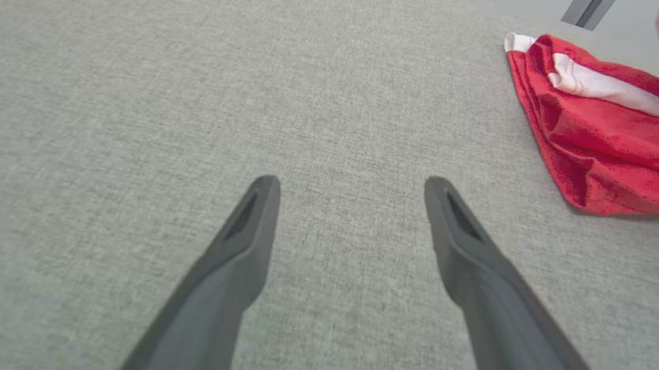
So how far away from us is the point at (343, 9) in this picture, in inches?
10.3 in, roughly.
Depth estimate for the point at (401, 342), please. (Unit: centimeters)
Its depth is about 13.1 cm.
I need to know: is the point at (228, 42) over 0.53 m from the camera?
No
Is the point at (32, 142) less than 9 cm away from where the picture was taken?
No
